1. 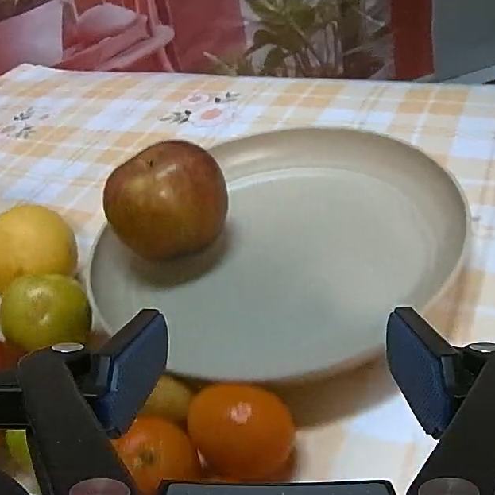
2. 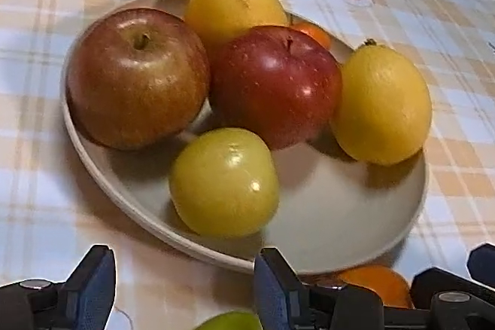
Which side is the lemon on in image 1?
left
